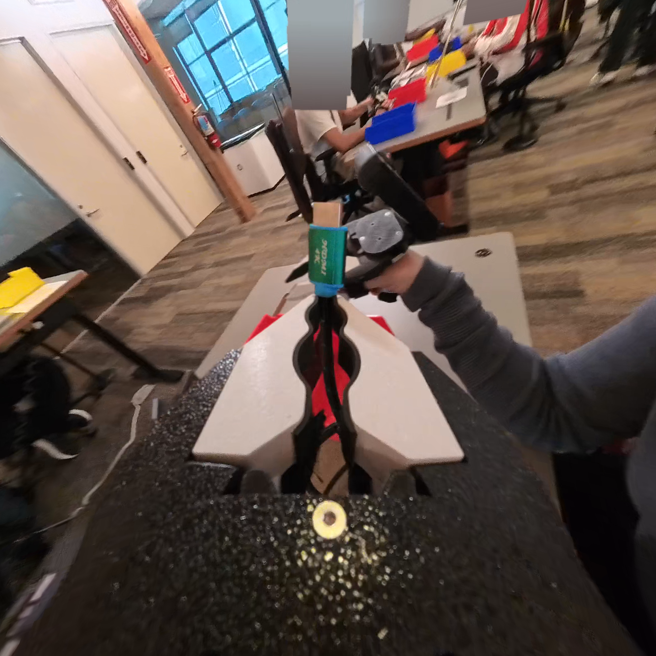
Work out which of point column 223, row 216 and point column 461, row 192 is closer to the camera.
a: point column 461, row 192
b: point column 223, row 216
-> a
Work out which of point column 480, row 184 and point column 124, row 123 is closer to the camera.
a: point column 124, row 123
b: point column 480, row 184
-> b
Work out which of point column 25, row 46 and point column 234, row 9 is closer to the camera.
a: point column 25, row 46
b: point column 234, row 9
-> a
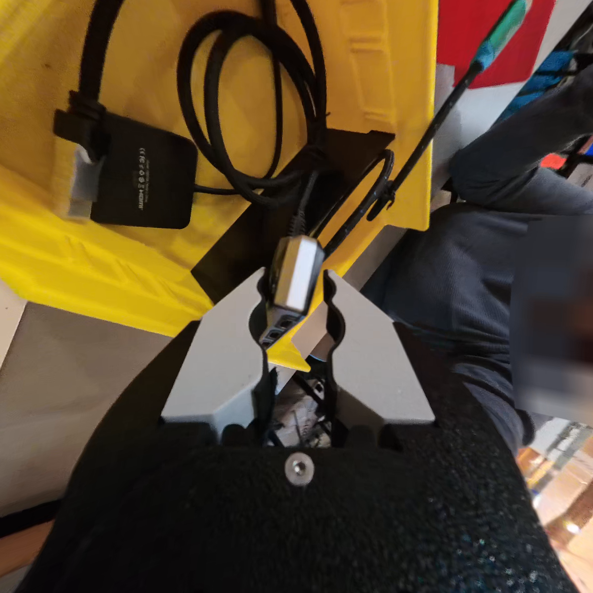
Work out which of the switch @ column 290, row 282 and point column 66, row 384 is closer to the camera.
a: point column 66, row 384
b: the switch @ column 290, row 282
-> b
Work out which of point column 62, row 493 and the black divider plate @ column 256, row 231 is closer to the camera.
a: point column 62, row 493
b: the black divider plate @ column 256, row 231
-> b
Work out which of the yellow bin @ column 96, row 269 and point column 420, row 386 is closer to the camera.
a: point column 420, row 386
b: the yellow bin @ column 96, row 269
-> a
